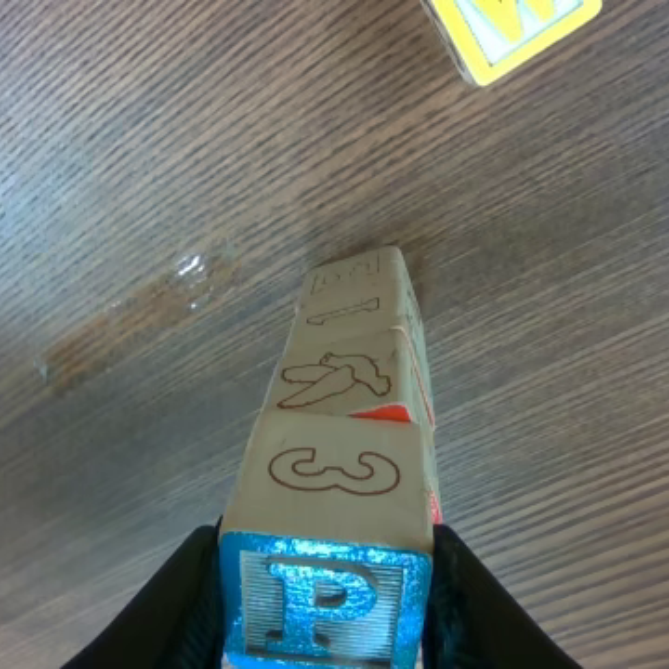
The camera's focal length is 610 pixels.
<question>how much sideways and how much vertical for the gripper to target the yellow cube @ <498, 30>
Options: 1 inch left / 3 inches up | 1 inch right / 3 inches down | 1 inch right / 3 inches up | 1 inch left / 3 inches down</question>
<answer>1 inch right / 3 inches up</answer>
<question>What's the forward offset of the yellow cube @ <498, 30> from the fingertips along the tool axis?
Options: 3 inches | 6 inches</question>
<answer>3 inches</answer>
